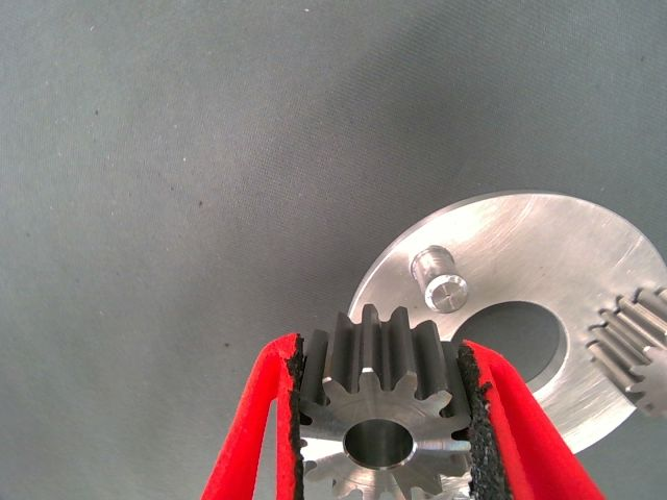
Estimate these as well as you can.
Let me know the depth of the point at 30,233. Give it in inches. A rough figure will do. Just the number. 6
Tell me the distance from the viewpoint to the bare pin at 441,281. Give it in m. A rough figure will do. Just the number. 0.13
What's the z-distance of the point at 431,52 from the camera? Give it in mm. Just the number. 131
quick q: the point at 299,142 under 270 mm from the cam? yes
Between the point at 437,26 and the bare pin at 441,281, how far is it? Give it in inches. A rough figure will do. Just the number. 3
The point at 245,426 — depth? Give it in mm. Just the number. 70
